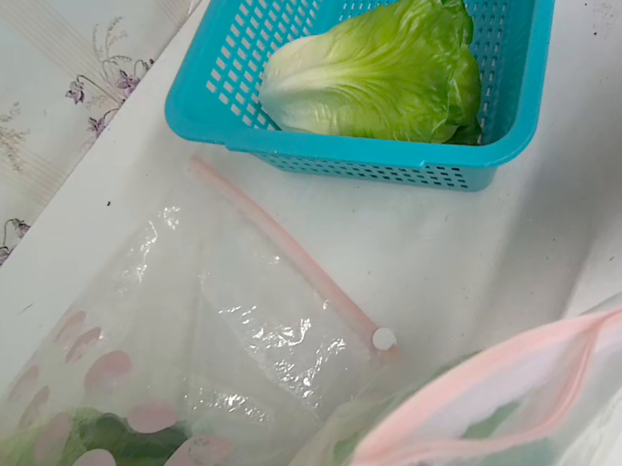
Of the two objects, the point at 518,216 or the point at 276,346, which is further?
the point at 276,346

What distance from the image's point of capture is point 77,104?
1.890ft

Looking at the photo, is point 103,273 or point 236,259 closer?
point 236,259

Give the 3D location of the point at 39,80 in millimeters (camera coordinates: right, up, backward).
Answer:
(-250, 138, -545)

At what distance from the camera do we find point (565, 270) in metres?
0.33

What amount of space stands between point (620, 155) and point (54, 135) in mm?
537

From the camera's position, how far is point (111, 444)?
30.4 cm

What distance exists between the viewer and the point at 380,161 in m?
0.30

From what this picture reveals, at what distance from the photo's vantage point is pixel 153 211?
50.5 centimetres

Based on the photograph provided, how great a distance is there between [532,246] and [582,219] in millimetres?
43

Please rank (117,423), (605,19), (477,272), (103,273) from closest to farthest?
1. (117,423)
2. (477,272)
3. (605,19)
4. (103,273)

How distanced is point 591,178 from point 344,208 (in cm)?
20.0

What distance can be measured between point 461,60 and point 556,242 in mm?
143

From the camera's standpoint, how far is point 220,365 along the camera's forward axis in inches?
16.12

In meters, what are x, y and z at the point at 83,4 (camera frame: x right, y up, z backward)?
(-0.216, 0.213, -0.552)

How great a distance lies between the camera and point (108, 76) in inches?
23.26

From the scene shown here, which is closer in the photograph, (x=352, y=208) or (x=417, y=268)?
(x=417, y=268)

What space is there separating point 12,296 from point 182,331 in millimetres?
186

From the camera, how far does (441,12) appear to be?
331 millimetres

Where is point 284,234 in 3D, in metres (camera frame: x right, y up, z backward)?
(-0.018, 0.000, -0.433)

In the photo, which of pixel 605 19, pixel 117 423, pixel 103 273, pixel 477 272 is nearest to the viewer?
pixel 117 423

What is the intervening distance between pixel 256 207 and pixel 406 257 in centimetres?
13.7

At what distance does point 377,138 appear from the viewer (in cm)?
36.3
